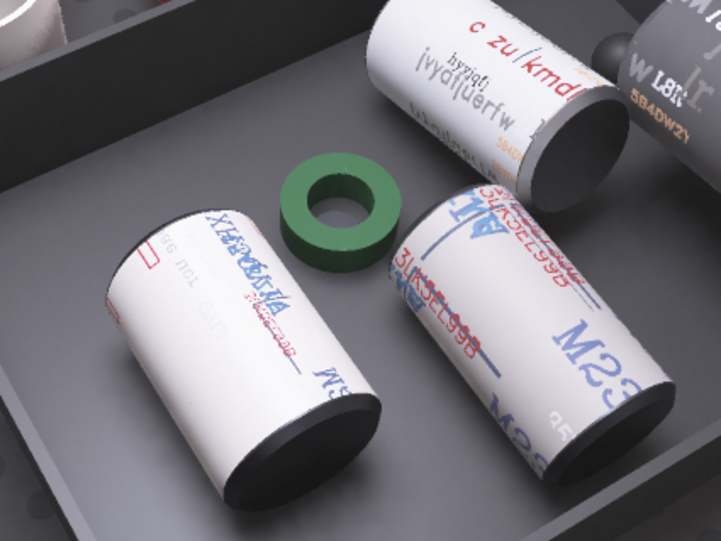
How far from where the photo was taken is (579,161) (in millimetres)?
538

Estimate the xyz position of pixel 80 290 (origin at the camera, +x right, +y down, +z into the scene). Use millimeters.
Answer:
(-131, 9, 547)

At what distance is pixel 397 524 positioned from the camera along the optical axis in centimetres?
49.5

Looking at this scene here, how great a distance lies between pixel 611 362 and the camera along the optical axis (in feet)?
1.538

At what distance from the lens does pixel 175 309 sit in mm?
465

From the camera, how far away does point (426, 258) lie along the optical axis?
0.504 meters

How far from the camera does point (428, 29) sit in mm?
559

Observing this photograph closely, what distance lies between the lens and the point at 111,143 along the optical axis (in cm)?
59.4

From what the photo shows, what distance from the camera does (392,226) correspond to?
55.2cm

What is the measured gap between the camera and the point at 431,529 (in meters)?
0.494
